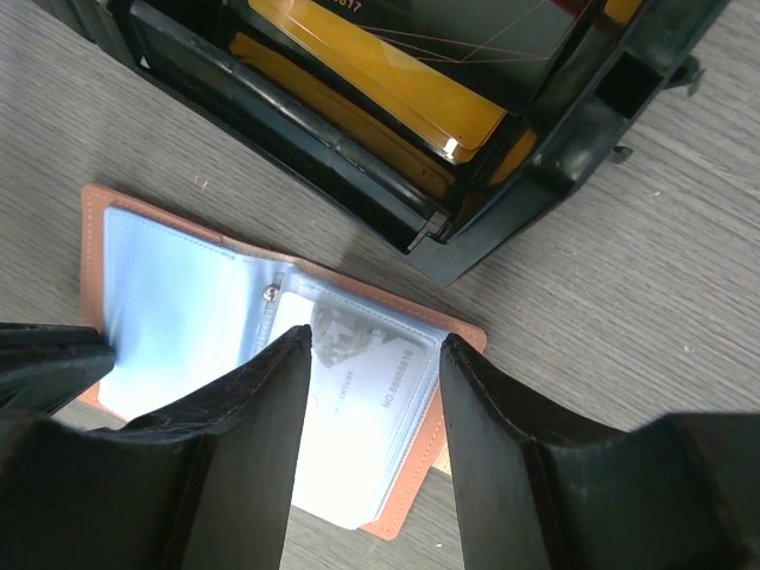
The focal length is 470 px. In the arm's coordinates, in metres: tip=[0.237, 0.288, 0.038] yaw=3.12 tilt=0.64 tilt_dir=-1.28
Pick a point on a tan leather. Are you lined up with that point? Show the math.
Tan leather: pixel (429, 445)
Going straight down, the gripper lands at: (383, 323)
Error right in the image ≈ 0.017 m
Error up in the image ≈ -0.051 m
Image right, in the arm's axes = (cos(yaw), sin(yaw)) = (cos(3.12), sin(3.12)) = (-1.000, 0.022)
Image up, in the arm's axes = (-sin(yaw), cos(yaw)) = (-0.022, -1.000)
Move = error right × image right + error up × image up = 0.017 × (-1.000, 0.022) + (-0.051) × (-0.022, -1.000) = (-0.016, 0.051) m
Target = tip + move = (0.237, 0.288) + (-0.016, 0.051) = (0.221, 0.339) m
Length of the move = √((-0.016)² + 0.051²) = 0.053 m
Lined up (within 0.02 m)? 0.053 ≥ 0.02, so no
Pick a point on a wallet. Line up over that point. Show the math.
Wallet: pixel (185, 299)
Going straight down, the gripper lands at: (383, 323)
Error right in the image ≈ -0.076 m
Error up in the image ≈ 0.003 m
Image right, in the arm's axes = (cos(yaw), sin(yaw)) = (cos(3.12), sin(3.12)) = (-1.000, 0.022)
Image up, in the arm's axes = (-sin(yaw), cos(yaw)) = (-0.022, -1.000)
Move = error right × image right + error up × image up = -0.076 × (-1.000, 0.022) + 0.003 × (-0.022, -1.000) = (0.076, -0.005) m
Target = tip + move = (0.237, 0.288) + (0.076, -0.005) = (0.313, 0.283) m
Length of the move = √(0.076² + (-0.005)²) = 0.076 m
Lined up before the move (within 0.02 m)? 0.076 ≥ 0.02, so no
